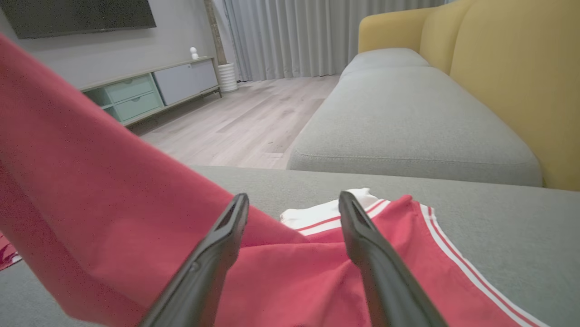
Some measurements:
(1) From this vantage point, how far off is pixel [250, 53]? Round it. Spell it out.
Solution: Three hundred fifty-seven centimetres.
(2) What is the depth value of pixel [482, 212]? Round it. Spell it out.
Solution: Twenty-seven centimetres.
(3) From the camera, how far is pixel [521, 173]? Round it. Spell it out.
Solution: Forty-three centimetres.
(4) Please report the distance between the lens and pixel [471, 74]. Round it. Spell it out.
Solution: Ninety-one centimetres.
